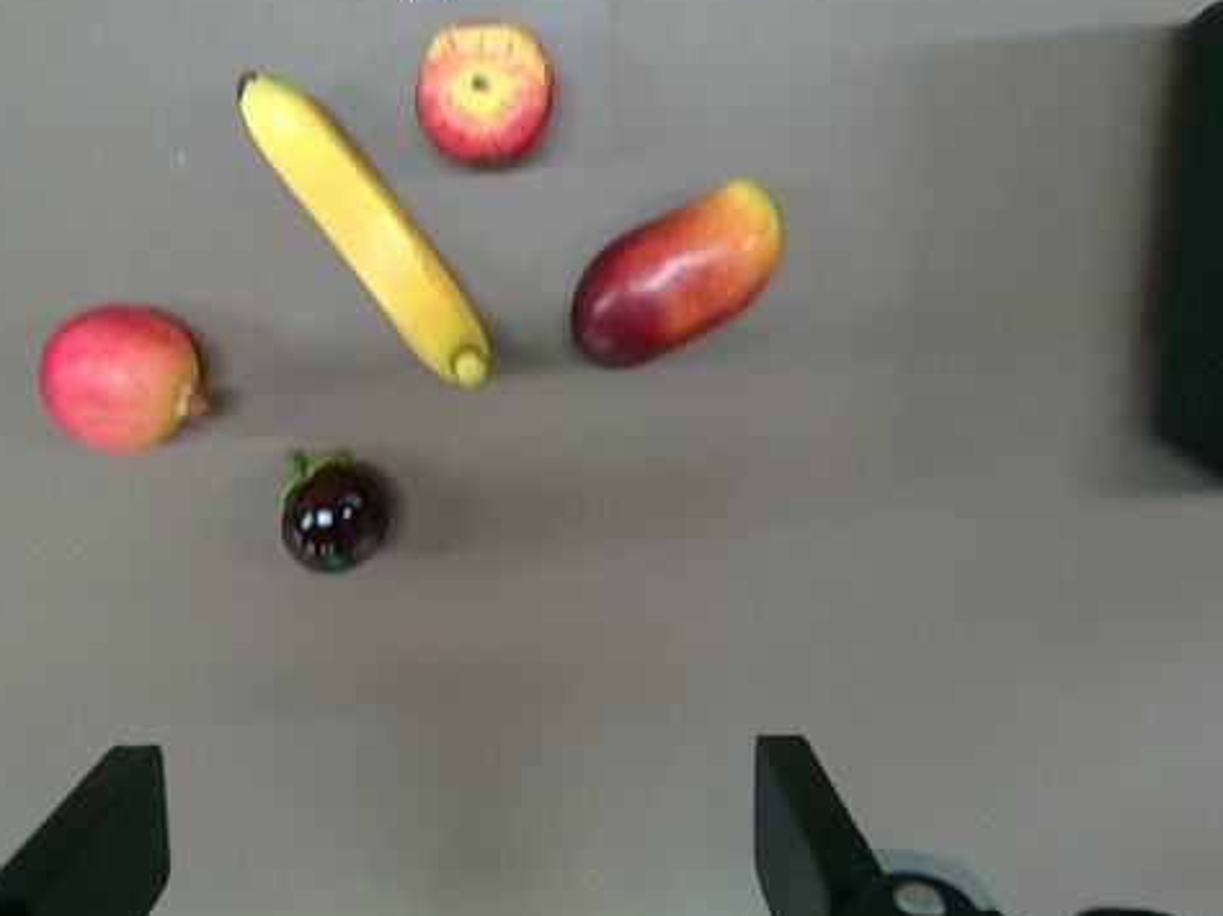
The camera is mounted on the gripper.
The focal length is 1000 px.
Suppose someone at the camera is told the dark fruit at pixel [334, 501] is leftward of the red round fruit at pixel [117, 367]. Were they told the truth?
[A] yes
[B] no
B
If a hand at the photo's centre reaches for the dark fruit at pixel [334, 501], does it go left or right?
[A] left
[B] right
A
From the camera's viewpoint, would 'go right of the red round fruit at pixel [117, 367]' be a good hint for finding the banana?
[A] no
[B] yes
B
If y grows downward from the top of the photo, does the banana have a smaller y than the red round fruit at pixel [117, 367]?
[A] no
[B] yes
B
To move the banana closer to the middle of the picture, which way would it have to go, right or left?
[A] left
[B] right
B
